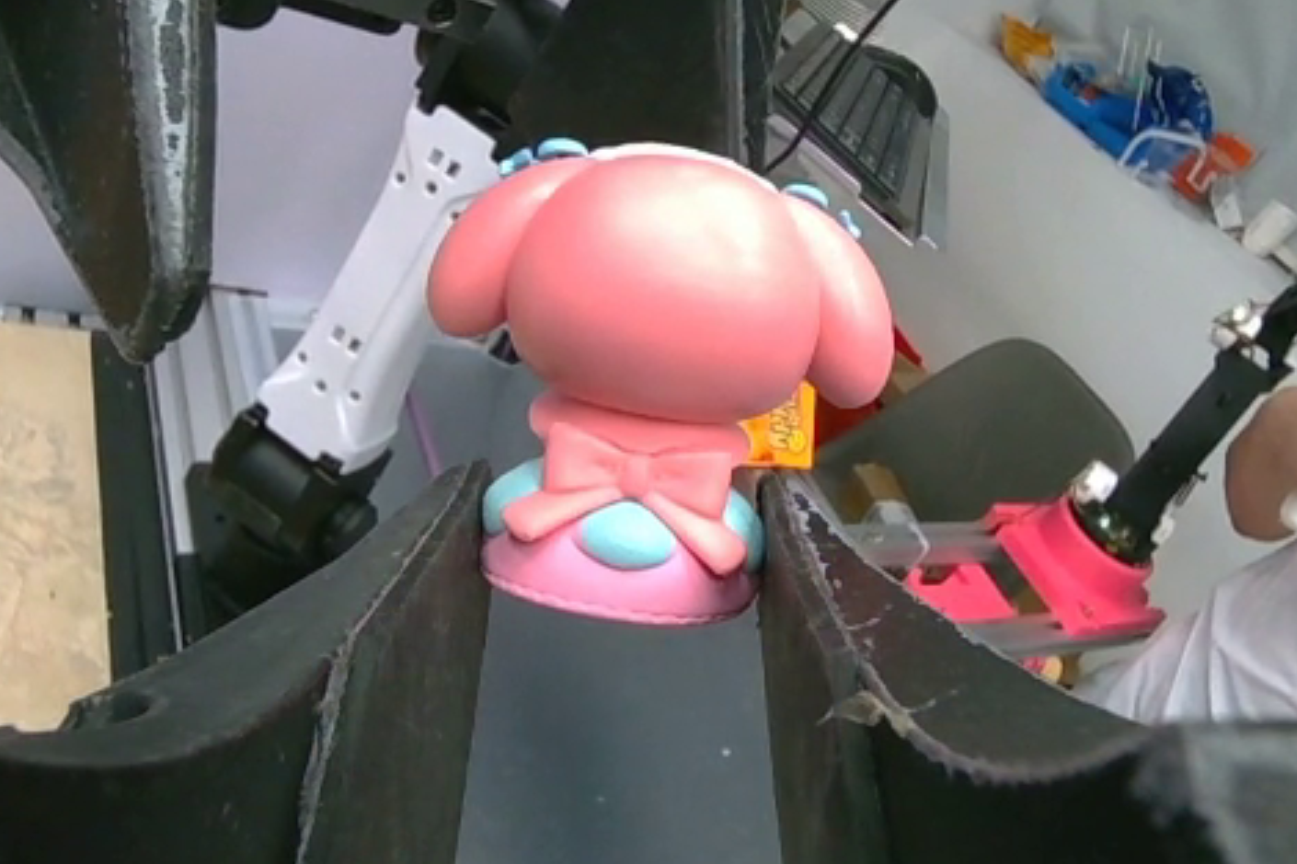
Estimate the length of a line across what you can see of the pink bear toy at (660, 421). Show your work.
True size ≈ 5.7 cm
Endpoints: (660, 147), (660, 622)
Size in pixels = 622 - 147 = 475 px
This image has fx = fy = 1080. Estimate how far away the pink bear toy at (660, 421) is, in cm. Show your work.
Distance from the camera = focal length * true size / size in pixels = 1080 * 5.7 / 475 = 13.0 cm
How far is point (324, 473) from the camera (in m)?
0.56
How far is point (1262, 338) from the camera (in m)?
0.95
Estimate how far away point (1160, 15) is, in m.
2.53
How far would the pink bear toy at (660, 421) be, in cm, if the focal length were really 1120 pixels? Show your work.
Distance from the camera = focal length * true size / size in pixels = 1120 * 5.7 / 475 = 13.4 cm
